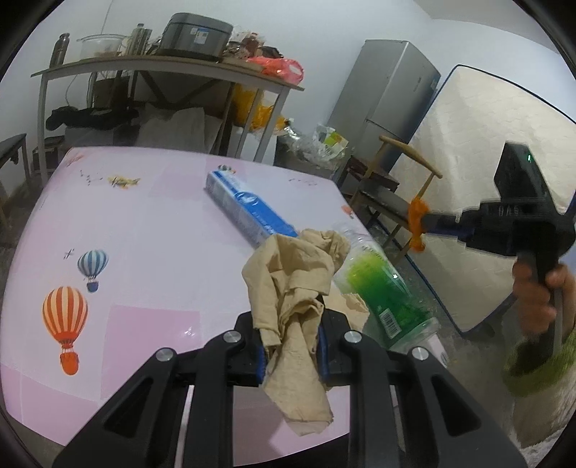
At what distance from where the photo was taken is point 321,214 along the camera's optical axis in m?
0.456

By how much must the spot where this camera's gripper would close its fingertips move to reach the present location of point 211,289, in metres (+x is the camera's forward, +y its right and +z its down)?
(0.096, -0.083, 0.016)

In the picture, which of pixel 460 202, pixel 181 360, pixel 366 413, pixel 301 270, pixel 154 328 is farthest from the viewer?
pixel 460 202

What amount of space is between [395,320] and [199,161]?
48.8 cm

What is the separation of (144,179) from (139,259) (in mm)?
201

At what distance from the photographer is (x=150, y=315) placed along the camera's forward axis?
0.173 metres

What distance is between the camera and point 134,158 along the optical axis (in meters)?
0.378

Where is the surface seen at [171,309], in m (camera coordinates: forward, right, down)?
(0.188, -0.113, 0.066)

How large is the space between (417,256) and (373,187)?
2.432 feet

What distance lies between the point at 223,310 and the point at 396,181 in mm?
1548

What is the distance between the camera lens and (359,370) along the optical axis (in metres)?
0.063

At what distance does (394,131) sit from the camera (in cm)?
161.9

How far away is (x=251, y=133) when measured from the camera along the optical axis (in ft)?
4.967

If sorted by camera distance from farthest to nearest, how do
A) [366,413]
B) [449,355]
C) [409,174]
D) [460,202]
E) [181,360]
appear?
[409,174] → [460,202] → [449,355] → [181,360] → [366,413]

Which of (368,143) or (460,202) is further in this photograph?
(368,143)

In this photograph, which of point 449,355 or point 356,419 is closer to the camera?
point 356,419

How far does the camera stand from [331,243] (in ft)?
0.411

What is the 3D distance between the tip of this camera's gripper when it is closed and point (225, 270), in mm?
145

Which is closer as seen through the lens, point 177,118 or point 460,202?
point 177,118

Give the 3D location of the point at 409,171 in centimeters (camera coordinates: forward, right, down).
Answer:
(159.1, 101.3, -59.3)

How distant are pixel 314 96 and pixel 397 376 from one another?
229.2 cm

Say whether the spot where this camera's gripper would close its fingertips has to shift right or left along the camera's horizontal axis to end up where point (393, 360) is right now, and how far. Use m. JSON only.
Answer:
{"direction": "right", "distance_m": 0.041}

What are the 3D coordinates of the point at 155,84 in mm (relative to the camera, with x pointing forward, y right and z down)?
(1097, -975, -1162)

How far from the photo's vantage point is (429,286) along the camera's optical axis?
1345mm

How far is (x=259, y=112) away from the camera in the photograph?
4.838 feet

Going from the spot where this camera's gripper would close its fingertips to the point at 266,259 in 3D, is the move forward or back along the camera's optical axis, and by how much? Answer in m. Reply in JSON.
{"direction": "back", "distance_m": 0.027}

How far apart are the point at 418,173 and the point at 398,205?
754mm
